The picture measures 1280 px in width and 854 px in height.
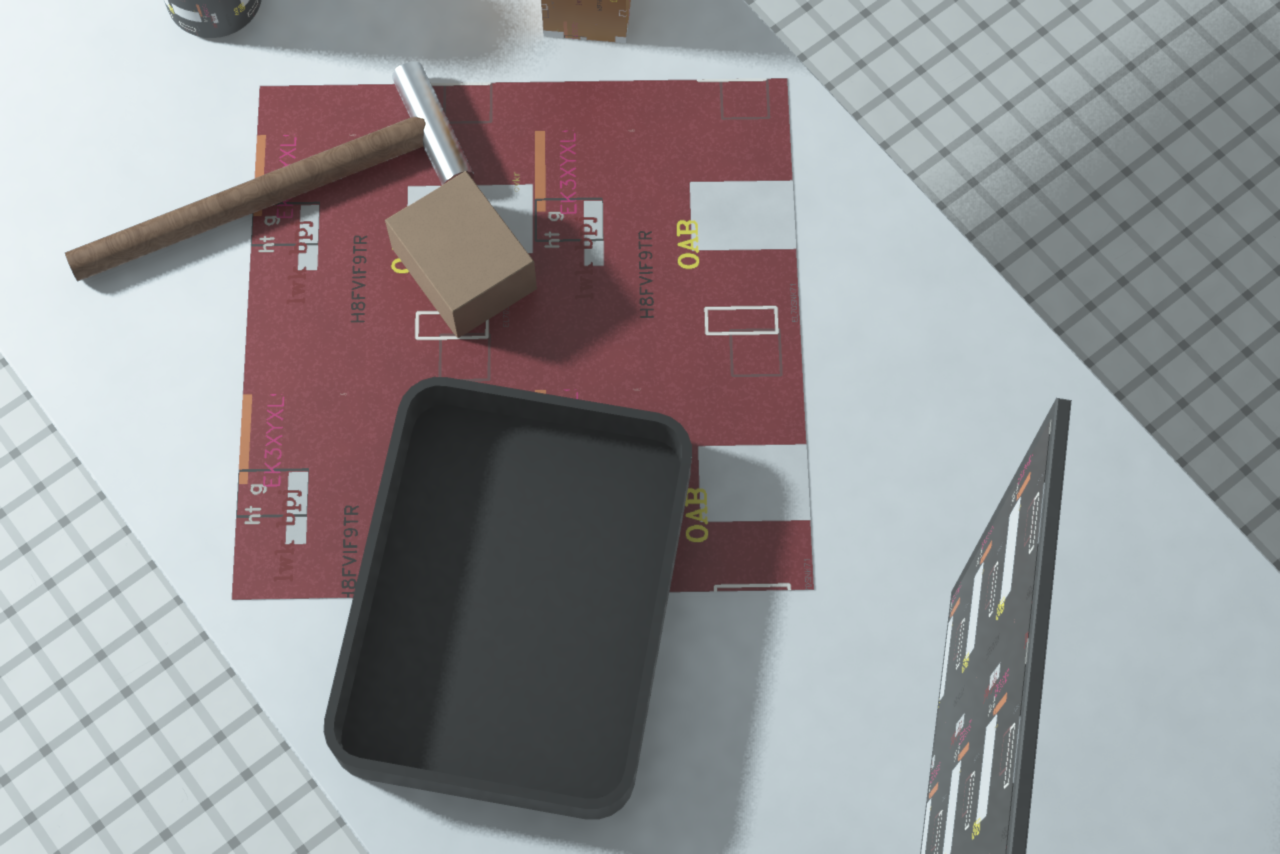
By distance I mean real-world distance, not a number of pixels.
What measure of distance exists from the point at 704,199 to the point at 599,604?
1.142 ft

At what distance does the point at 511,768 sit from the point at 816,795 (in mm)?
221

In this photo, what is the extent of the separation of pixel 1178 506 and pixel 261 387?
2.328 ft

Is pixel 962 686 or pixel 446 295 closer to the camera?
pixel 962 686

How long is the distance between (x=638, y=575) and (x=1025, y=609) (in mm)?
523

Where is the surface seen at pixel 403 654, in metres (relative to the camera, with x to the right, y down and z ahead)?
(-0.174, 0.168, 1.475)

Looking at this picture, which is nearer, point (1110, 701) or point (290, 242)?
point (1110, 701)

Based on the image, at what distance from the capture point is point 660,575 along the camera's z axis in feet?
4.775

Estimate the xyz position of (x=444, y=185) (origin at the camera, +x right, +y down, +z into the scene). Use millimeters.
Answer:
(-152, -188, 1557)

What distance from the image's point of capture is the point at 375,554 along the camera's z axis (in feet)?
4.820

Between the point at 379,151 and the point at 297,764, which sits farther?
the point at 297,764

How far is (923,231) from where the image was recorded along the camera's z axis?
1604mm

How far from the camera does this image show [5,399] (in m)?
2.231

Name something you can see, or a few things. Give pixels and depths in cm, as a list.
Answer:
- tray (511,598): 149.0 cm

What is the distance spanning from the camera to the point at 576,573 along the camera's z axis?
1497 mm

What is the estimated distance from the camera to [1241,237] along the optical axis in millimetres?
2309

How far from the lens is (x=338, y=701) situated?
1421 mm

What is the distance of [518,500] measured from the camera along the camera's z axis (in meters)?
1.518
